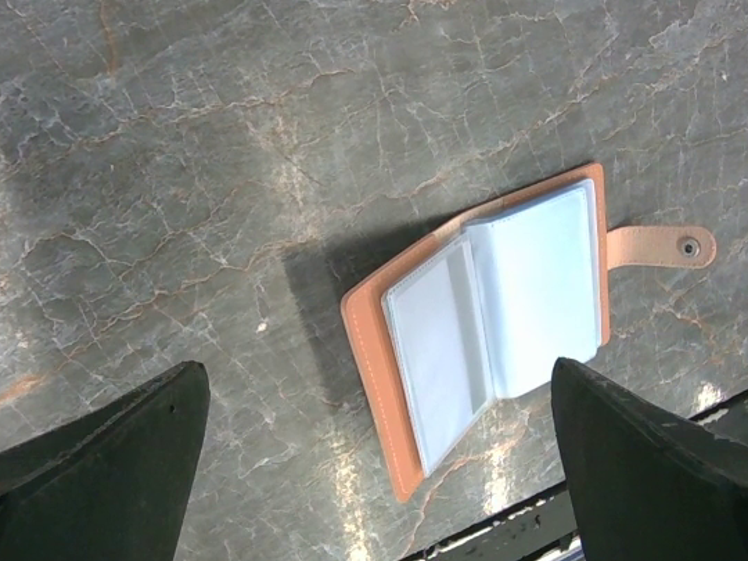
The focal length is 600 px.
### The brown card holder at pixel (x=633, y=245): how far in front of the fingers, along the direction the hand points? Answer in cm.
13.6 cm

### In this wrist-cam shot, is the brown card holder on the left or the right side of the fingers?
right

